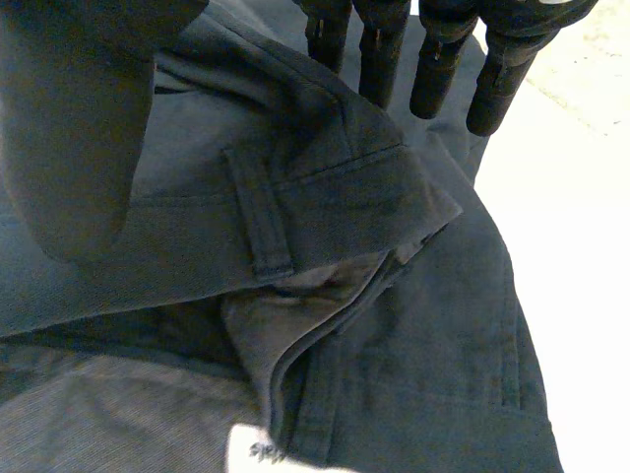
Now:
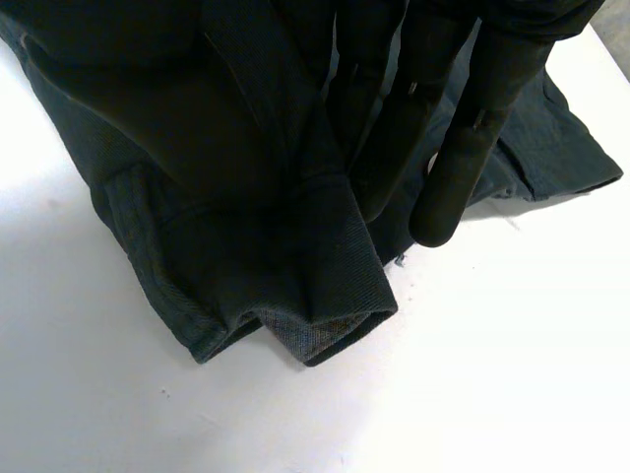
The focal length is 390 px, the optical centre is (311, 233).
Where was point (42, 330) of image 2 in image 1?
out of view
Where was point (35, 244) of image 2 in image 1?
out of view
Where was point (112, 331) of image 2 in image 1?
out of view
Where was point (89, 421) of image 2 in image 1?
out of view
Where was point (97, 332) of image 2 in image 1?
out of view
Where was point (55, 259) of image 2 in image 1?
out of view
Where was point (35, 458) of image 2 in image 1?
out of view
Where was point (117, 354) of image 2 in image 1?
out of view
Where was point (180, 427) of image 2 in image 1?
out of view
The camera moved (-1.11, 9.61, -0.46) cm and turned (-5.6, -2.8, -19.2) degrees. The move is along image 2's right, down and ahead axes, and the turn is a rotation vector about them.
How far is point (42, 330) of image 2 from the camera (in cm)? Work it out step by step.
In image 1: out of view, so can't triangulate
Estimated depth ≈ 19.6 cm
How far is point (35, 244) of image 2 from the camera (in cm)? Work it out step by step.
In image 1: out of view, so can't triangulate
Estimated depth ≈ 20.4 cm
